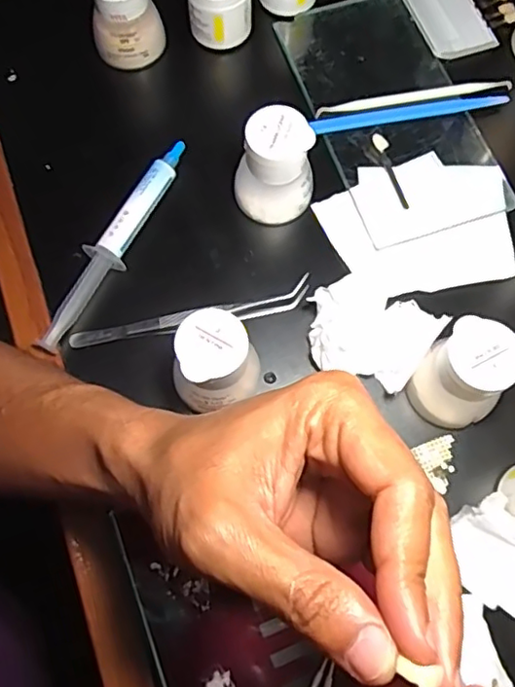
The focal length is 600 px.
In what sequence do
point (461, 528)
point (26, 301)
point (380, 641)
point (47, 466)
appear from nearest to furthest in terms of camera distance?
point (380, 641) → point (47, 466) → point (461, 528) → point (26, 301)

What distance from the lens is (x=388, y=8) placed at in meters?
0.44

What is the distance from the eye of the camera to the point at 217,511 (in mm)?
184

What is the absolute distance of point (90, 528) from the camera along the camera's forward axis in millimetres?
321

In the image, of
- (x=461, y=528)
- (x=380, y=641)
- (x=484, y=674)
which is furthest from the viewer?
(x=461, y=528)

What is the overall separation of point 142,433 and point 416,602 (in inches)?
4.68

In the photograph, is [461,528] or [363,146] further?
[363,146]

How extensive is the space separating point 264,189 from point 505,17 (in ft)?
0.77

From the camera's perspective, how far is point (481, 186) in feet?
1.30

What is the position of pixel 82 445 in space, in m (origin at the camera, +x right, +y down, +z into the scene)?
(-0.074, 0.043, 0.251)

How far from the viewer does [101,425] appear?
245 mm

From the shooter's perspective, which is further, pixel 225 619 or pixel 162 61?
pixel 162 61

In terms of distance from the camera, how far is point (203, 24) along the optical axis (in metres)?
0.41

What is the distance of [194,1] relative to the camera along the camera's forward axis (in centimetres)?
40.4

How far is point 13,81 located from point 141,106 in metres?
0.09

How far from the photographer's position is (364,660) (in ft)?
0.54

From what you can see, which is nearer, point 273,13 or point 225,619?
point 225,619

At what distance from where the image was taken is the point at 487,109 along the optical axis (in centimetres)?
41.6

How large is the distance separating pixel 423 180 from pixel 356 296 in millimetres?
97

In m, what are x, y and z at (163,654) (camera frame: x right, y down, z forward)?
(-0.048, 0.157, 0.303)

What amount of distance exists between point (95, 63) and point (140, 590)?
1.173ft

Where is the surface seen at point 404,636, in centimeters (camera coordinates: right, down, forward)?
(3.9, 7.8, 16.2)

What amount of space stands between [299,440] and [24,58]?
0.37 meters
